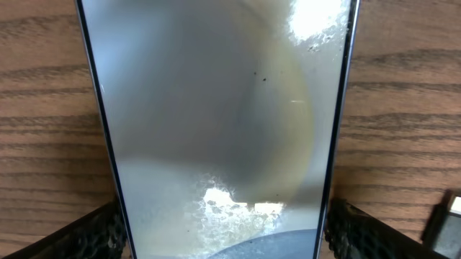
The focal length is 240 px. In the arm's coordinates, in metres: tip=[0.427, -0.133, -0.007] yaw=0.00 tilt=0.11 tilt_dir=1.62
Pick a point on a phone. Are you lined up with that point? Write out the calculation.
Phone: at (220, 71)
Spot straight below the gripper: (228, 212)
Error right in the image ≈ -0.003 m
Error up in the image ≈ 0.057 m
Image right, in the arm's axes = (cos(yaw), sin(yaw)) = (cos(0.00), sin(0.00)) = (1.000, 0.000)
Image up, in the arm's axes = (-sin(yaw), cos(yaw)) = (0.000, 1.000)
Move = error right · image right + error up · image up = -0.003 · (1.000, 0.000) + 0.057 · (0.000, 1.000) = (-0.003, 0.057) m
New position = tip + move = (0.427, -0.133) + (-0.003, 0.057) = (0.424, -0.076) m
Length of the move = √((-0.003)² + 0.057²) = 0.057 m
Lined up (within 0.02 m)? 0.057 ≥ 0.02, so no
